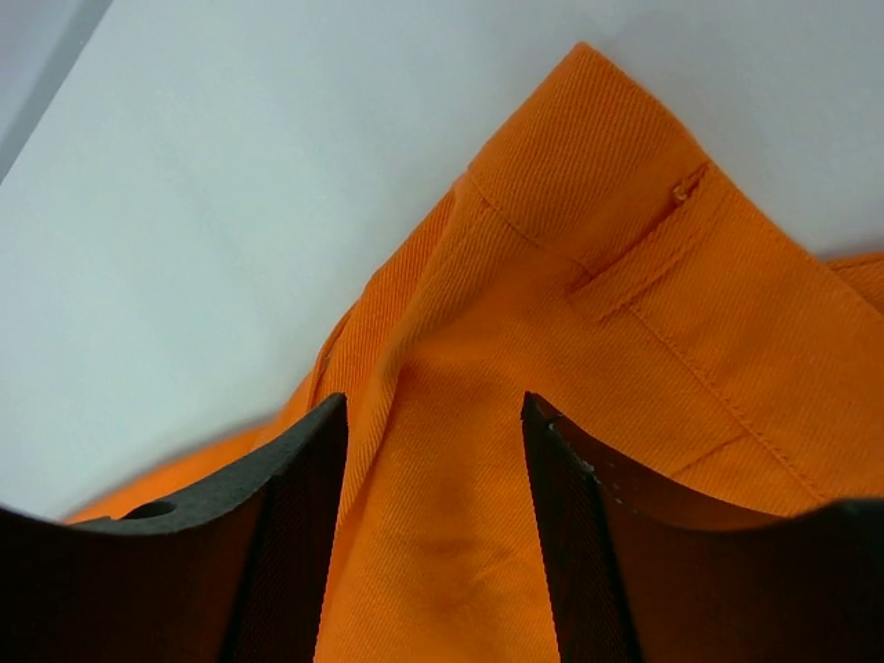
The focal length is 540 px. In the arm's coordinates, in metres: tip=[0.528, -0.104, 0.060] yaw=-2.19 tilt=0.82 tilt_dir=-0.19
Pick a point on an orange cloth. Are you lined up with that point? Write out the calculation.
Orange cloth: pixel (442, 553)
Where the gripper would land if lowered vertically: (466, 387)
Gap right in the picture ≈ -0.009 m
Gap up in the picture ≈ -0.061 m
Picture right, in the arm's axes = (cos(yaw), sin(yaw)) = (cos(-2.19), sin(-2.19)) = (-0.580, -0.814)
Picture up, in the arm's axes = (-sin(yaw), cos(yaw)) = (0.814, -0.580)
Move = gap right × picture right + gap up × picture up = -0.009 × (-0.580, -0.814) + (-0.061) × (0.814, -0.580) = (-0.044, 0.043) m
Target = tip + move = (0.528, -0.104) + (-0.044, 0.043) = (0.484, -0.061) m
Length of the move = √((-0.044)² + 0.043²) = 0.062 m
Lined up (within 0.02 m)? 0.062 ≥ 0.02, so no
